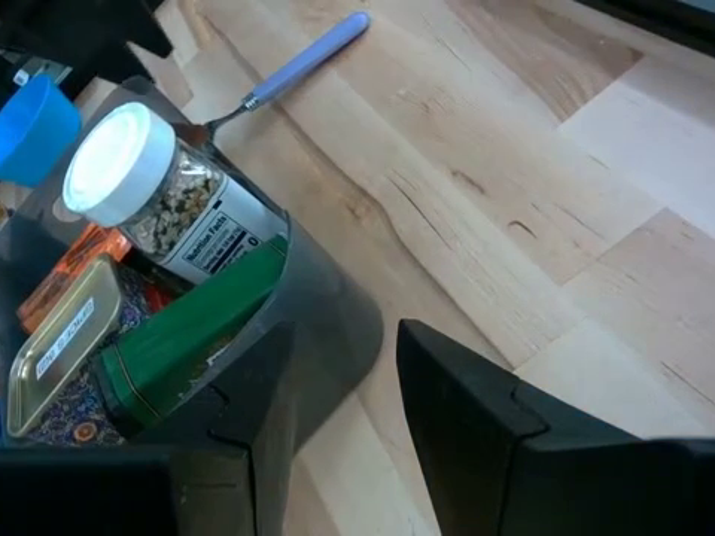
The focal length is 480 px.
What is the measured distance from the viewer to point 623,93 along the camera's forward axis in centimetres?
19.9

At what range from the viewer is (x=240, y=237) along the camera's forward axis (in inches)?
7.35

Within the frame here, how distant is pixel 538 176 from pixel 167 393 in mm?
162

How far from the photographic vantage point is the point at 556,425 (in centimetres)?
6.4

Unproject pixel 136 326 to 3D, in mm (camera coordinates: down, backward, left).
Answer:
(20, -158, 76)

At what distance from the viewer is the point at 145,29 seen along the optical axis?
0.317 m

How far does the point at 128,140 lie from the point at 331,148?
132 mm

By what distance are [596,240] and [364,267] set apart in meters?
0.094

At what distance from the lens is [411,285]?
0.210m

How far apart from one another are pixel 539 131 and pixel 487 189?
0.032 metres

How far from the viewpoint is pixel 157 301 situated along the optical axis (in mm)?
173

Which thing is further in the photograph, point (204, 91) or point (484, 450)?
point (204, 91)

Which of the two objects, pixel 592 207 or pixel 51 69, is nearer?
pixel 592 207

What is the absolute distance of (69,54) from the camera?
0.810 ft

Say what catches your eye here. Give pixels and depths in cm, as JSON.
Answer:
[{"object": "white-lidded jar", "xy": [140, 177], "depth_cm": 15.4}, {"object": "flat tin", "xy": [61, 346], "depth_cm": 17.3}, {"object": "green canister", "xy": [186, 331], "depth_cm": 15.1}]

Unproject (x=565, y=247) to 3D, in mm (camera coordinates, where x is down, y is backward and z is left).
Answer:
(-7, -185, -76)

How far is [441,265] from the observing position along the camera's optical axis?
0.679 feet
